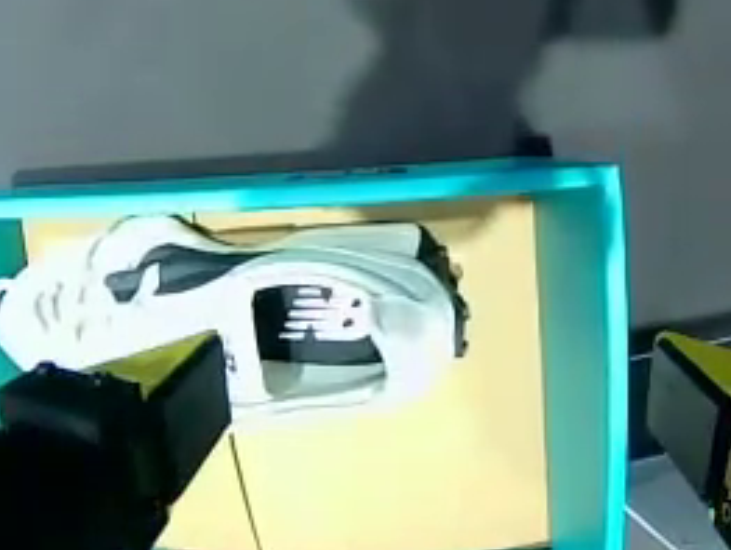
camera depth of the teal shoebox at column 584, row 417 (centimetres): 27.4
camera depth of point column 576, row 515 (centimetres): 30.8
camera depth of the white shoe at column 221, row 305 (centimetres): 27.1
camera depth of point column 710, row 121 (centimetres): 32.6
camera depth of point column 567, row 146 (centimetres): 33.8
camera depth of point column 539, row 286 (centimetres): 34.7
